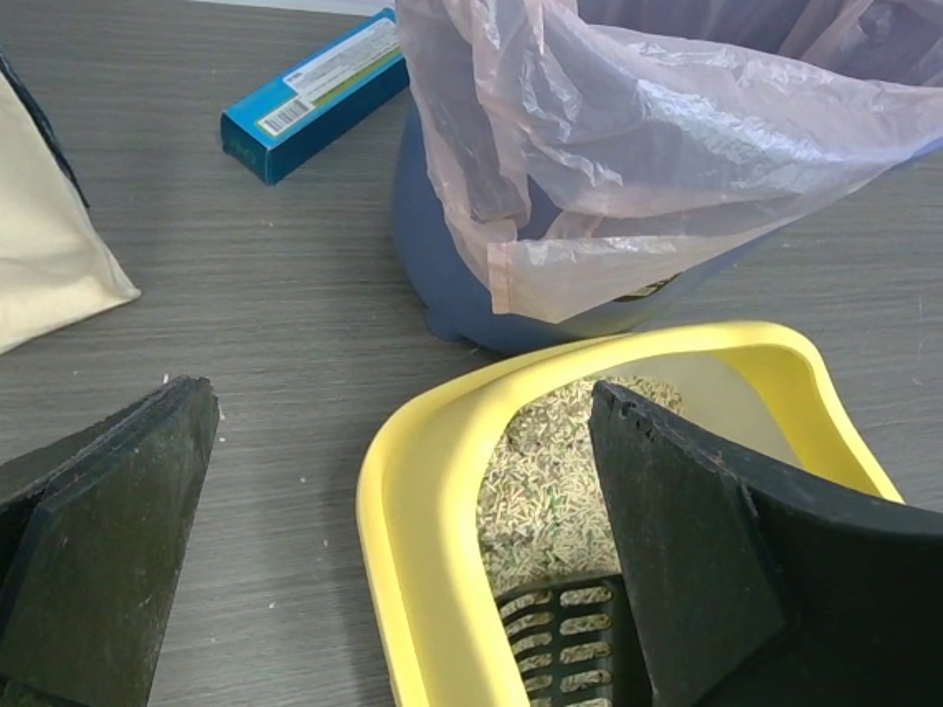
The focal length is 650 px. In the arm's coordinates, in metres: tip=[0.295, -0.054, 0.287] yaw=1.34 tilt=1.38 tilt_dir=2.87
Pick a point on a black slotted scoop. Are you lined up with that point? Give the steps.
Black slotted scoop: pixel (570, 625)
Going straight down, the gripper lands at: (310, 558)
Offset right in the image ≈ 0.145 m
Offset up in the image ≈ -0.037 m
Image right, in the arm's axes = (cos(yaw), sin(yaw)) = (cos(1.34), sin(1.34)) = (0.229, 0.973)
Image up, in the arm's axes = (-sin(yaw), cos(yaw)) = (-0.973, 0.229)
Move = offset right × image right + offset up × image up = 0.145 × (0.229, 0.973) + (-0.037) × (-0.973, 0.229) = (0.069, 0.133) m
Goal = tip + move = (0.295, -0.054) + (0.069, 0.133) = (0.364, 0.079) m
Distance to move = √(0.069² + 0.133²) = 0.150 m
Lined up (within 0.02 m)? 0.150 ≥ 0.02, so no
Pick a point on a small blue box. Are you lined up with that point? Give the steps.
Small blue box: pixel (273, 129)
Going straight down, the gripper lands at: (310, 558)
Offset right in the image ≈ -0.050 m
Offset up in the image ≈ 0.281 m
Image right, in the arm's axes = (cos(yaw), sin(yaw)) = (cos(1.34), sin(1.34)) = (0.229, 0.973)
Image up, in the arm's axes = (-sin(yaw), cos(yaw)) = (-0.973, 0.229)
Move = offset right × image right + offset up × image up = -0.050 × (0.229, 0.973) + 0.281 × (-0.973, 0.229) = (-0.285, 0.016) m
Goal = tip + move = (0.295, -0.054) + (-0.285, 0.016) = (0.010, -0.038) m
Distance to move = √((-0.285)² + 0.016²) = 0.285 m
Lined up (within 0.02 m)? 0.285 ≥ 0.02, so no
